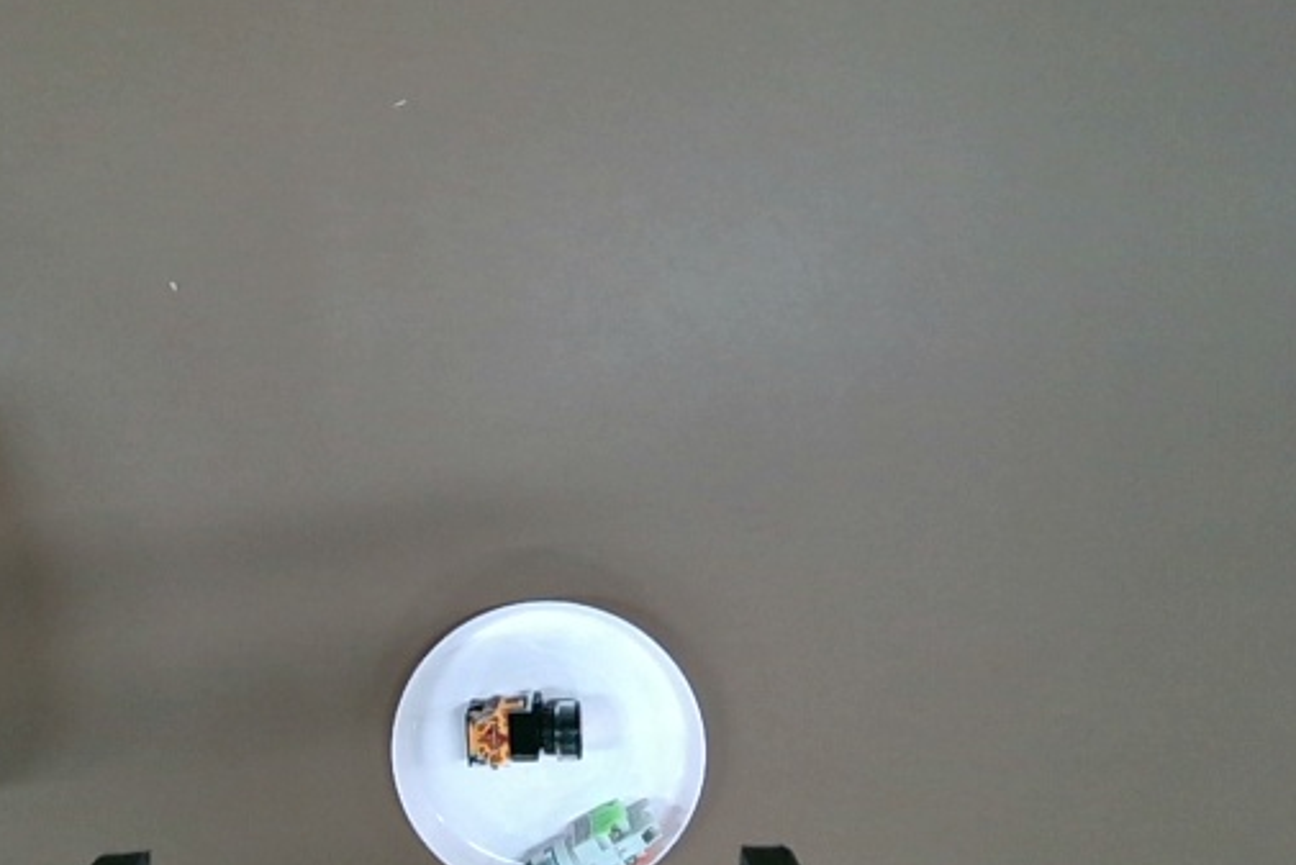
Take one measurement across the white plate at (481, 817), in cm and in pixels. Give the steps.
Physical size ≈ 18.2 cm
Edges: (399, 795), (690, 696)
Size in pixels = √((690 - 399)² + (795 - 696)²) = 307 px
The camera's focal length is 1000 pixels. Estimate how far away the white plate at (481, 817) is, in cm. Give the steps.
Depth = focal length × physical size / size in pixels = 1000 × 18.2 / 307 = 59.3 cm
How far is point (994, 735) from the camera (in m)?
0.589
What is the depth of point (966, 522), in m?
0.574
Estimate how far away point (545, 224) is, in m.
0.561
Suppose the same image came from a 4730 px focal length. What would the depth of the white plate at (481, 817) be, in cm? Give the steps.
Depth = focal length × physical size / size in pixels = 4730 × 18.2 / 307 = 280.4 cm
